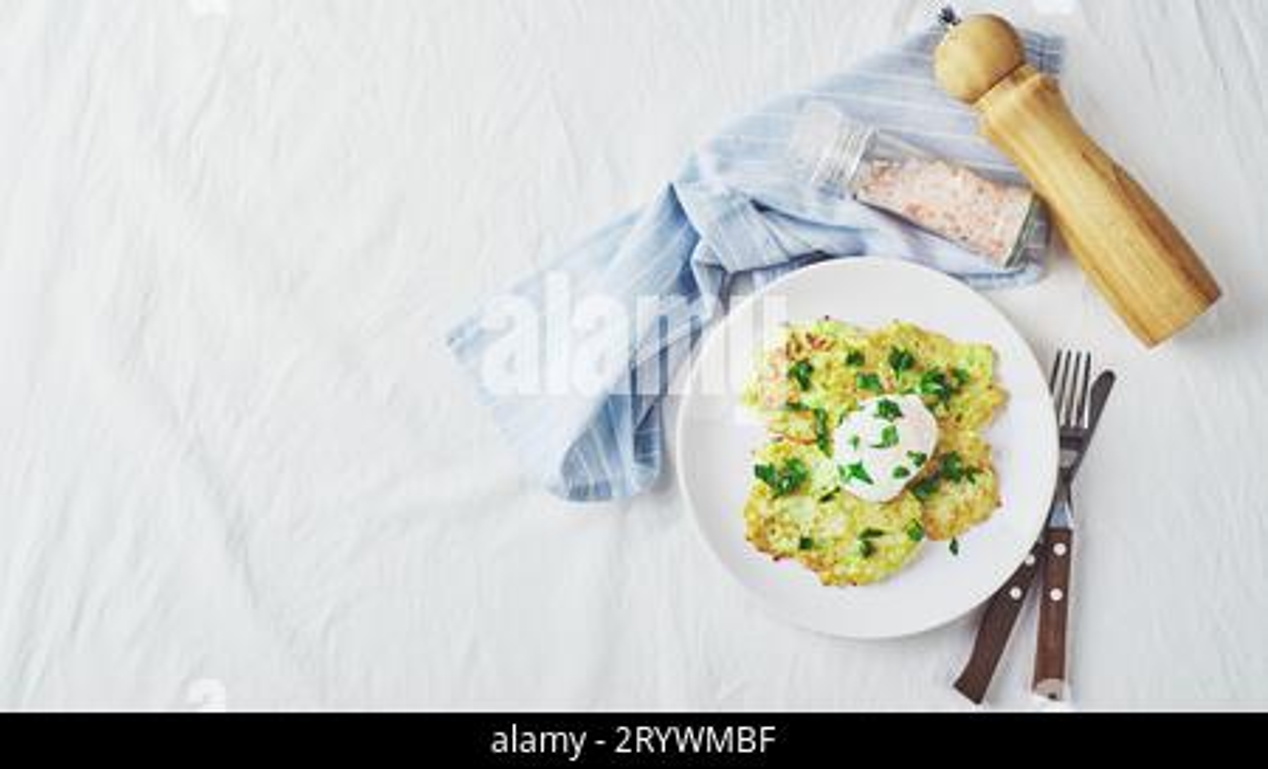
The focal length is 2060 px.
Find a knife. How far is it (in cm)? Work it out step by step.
Position in the image: (1021, 578)
Edges: (967, 697), (1111, 373)
Size in the image = √((1111 − 967)² + (697 − 373)²) = 355 px
Actual size ≈ 20.7 cm
Depth = focal length × actual size ÷ size in the image = 2060 × 20.7 ÷ 355 = 120.1 cm
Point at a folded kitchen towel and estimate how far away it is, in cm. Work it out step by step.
Position in the image: (686, 269)
Edges: (500, 421), (1052, 38)
Size in the image = √((1052 − 500)² + (421 − 38)²) = 672 px
Actual size ≈ 40.3 cm
Depth = focal length × actual size ÷ size in the image = 2060 × 40.3 ÷ 672 = 123.5 cm
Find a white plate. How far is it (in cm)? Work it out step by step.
Position in the image: (739, 435)
Edges: (728, 319), (1004, 578)
Size in the image = √((1004 − 728)² + (578 − 319)²) = 378 px
Actual size ≈ 22.2 cm
Depth = focal length × actual size ÷ size in the image = 2060 × 22.2 ÷ 378 = 121.0 cm
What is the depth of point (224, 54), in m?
1.300
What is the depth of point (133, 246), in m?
1.288
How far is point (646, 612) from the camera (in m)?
1.231
